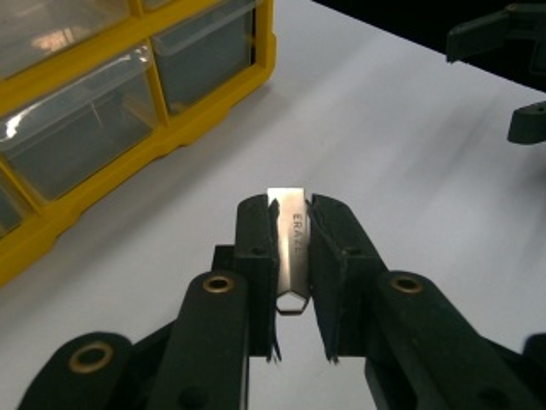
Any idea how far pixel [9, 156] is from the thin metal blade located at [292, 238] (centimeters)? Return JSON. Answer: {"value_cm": 20.9}
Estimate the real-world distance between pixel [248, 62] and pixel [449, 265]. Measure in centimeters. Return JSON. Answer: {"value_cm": 25.4}
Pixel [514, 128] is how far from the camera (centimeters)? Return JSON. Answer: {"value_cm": 21.2}
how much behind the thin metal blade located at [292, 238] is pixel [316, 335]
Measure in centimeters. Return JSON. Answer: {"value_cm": 14.8}
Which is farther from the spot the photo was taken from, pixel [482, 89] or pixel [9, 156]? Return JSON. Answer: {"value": "pixel [482, 89]"}
